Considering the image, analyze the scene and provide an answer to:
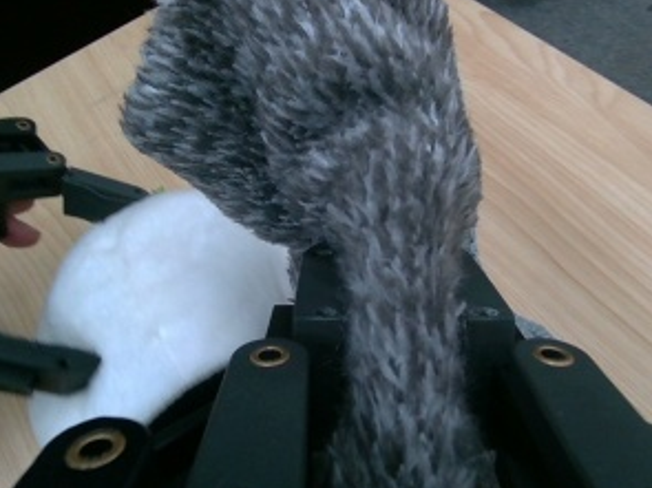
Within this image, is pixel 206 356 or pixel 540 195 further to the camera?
pixel 540 195

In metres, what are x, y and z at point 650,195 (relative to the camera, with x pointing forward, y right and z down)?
(0.278, 0.194, -0.029)

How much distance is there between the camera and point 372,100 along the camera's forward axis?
84 mm

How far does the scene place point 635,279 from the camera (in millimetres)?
255

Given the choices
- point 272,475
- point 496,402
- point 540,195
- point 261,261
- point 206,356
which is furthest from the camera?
point 540,195

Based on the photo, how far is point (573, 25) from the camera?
49.10 inches

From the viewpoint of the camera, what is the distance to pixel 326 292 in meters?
0.08

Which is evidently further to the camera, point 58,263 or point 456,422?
point 58,263

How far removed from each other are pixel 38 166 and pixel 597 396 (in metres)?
0.21

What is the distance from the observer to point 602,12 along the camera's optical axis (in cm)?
125.8

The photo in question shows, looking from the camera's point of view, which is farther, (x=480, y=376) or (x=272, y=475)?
(x=480, y=376)

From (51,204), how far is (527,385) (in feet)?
1.16

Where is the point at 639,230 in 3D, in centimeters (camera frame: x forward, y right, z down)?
(26.8, 18.1, -0.8)

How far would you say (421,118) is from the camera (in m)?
0.08

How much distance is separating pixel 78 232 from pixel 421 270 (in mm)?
305

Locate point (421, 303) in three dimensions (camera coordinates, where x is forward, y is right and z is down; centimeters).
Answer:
(7.4, 1.5, 0.9)

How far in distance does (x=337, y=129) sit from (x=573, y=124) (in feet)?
0.93

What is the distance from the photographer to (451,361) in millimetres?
72

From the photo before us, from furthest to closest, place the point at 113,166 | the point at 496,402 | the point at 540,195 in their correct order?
the point at 113,166, the point at 540,195, the point at 496,402

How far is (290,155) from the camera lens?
90mm

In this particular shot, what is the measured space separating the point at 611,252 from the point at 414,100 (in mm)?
235

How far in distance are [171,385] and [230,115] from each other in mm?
91

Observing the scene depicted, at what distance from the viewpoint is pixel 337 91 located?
8.4 centimetres
